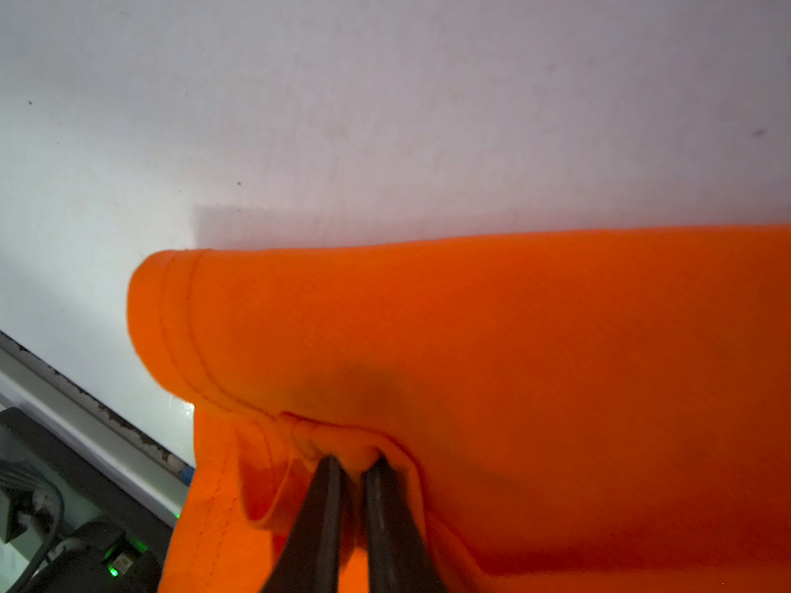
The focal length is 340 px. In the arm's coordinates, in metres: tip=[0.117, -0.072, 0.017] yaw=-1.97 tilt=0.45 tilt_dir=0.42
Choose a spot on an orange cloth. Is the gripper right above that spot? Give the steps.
Orange cloth: pixel (595, 389)
Going straight down, the gripper lands at: (358, 477)
Gap right in the picture ≈ 0.052 m
Gap up in the picture ≈ 0.036 m
Picture right, in the arm's axes = (cos(yaw), sin(yaw)) = (cos(-1.97), sin(-1.97)) = (-0.389, -0.921)
Picture up, in the arm's axes = (-sin(yaw), cos(yaw)) = (0.921, -0.389)
Move = gap right × picture right + gap up × picture up = 0.052 × (-0.389, -0.921) + 0.036 × (0.921, -0.389) = (0.013, -0.062) m
Goal = tip + move = (0.117, -0.072) + (0.013, -0.062) = (0.130, -0.134) m
Length of the move = √(0.013² + (-0.062)²) = 0.063 m
Lined up (within 0.02 m)? 0.063 ≥ 0.02, so no
